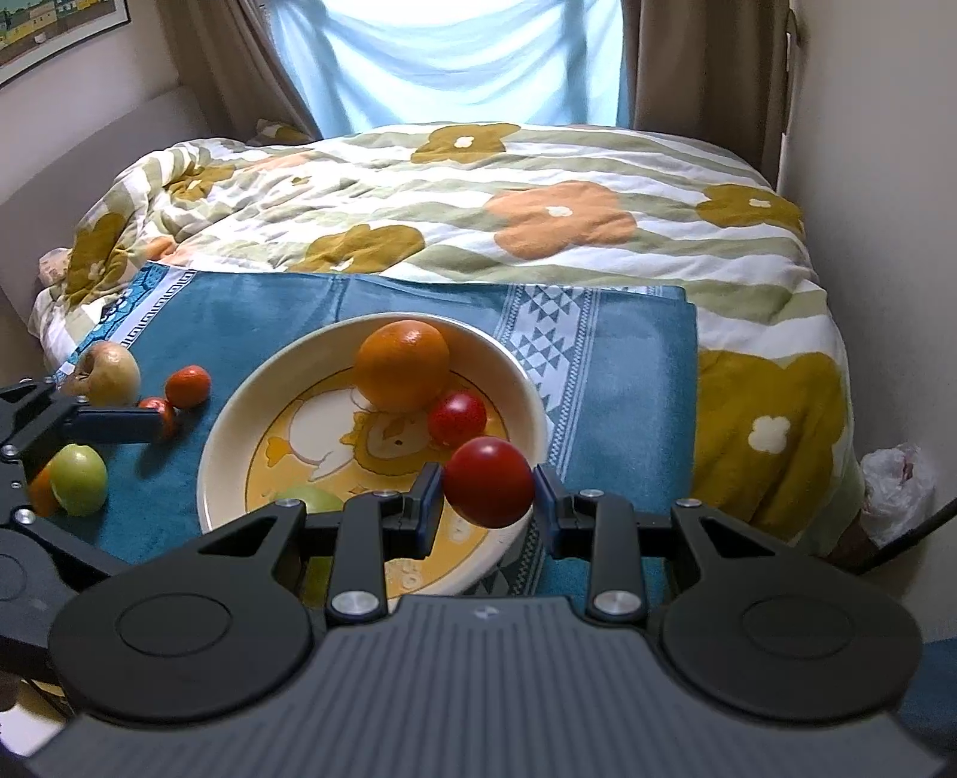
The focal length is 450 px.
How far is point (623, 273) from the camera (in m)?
0.66
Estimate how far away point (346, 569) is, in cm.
6.7
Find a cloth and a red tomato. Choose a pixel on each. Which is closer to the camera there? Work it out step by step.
Cloth: pixel (619, 417), depth ≈ 25.2 cm
Red tomato: pixel (486, 479), depth ≈ 13.1 cm
Compare the depths: 13.1 < 25.2
Answer: red tomato
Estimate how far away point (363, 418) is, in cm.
27.4
